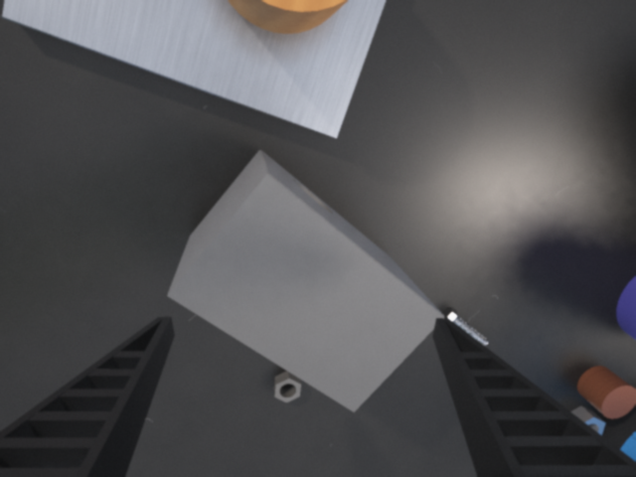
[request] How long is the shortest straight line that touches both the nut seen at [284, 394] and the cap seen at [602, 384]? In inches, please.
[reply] 6.8 inches
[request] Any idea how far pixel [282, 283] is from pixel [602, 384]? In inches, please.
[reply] 8.5 inches
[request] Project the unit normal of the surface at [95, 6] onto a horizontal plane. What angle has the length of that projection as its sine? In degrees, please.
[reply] 0 deg
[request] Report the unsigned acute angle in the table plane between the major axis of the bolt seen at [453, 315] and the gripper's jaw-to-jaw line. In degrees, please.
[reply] 39 deg
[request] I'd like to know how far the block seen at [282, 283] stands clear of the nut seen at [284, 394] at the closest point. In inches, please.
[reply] 1.1 inches
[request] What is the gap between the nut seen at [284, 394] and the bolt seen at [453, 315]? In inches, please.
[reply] 3.2 inches
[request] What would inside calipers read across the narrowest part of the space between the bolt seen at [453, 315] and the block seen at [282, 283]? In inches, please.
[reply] 1.8 inches
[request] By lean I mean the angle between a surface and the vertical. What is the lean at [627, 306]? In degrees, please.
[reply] 6 deg
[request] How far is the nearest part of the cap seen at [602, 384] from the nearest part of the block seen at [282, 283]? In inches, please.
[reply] 6.0 inches
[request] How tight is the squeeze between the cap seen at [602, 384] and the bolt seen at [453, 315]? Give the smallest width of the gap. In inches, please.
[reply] 3.0 inches
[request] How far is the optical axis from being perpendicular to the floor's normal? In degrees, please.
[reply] 69 deg
